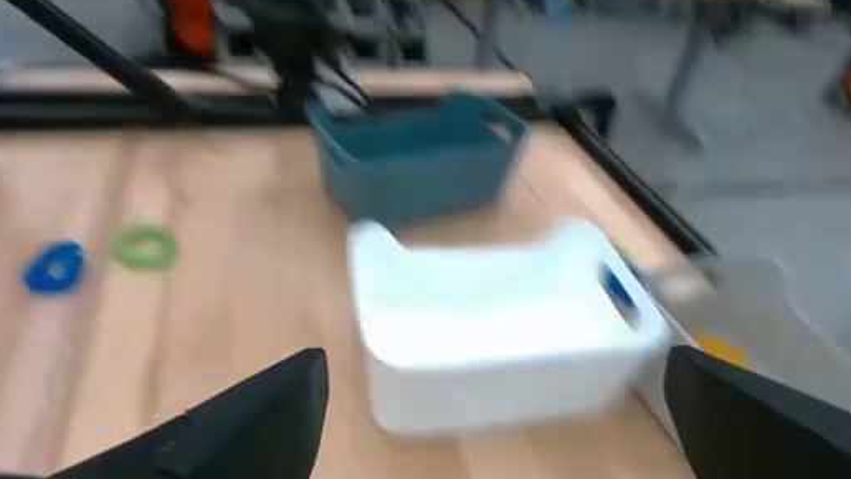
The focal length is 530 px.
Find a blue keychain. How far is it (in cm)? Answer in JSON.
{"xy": [55, 268], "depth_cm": 42.2}
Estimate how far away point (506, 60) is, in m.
3.31
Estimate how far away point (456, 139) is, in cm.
63.1
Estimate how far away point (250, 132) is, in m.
0.64
